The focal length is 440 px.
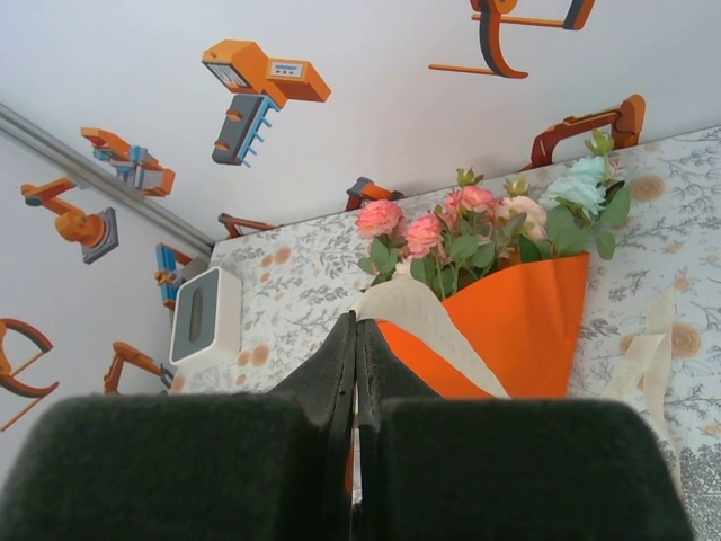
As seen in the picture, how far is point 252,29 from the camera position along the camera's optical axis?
1.782ft

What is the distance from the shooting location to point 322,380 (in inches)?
3.52

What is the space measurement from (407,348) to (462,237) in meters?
0.162

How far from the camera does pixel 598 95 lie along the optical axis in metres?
0.550

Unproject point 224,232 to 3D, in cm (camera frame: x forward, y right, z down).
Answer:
(102.2, -31.9, -8.3)

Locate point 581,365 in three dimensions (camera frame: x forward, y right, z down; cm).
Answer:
(51.0, 25.4, 11.2)

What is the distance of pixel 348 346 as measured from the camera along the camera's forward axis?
112mm

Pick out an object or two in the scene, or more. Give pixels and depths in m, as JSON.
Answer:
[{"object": "ribbon", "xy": [434, 327], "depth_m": 0.186}]

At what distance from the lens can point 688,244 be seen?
50.8 centimetres

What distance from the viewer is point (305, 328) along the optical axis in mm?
762

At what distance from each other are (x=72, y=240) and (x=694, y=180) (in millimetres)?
991

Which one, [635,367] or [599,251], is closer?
[635,367]

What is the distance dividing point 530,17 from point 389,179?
0.340m

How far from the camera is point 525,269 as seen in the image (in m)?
0.517

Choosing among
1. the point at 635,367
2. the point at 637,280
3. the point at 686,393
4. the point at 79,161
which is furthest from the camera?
the point at 79,161

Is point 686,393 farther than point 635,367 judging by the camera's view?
No

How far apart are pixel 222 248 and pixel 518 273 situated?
0.701 meters

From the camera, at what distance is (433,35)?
20.20 inches
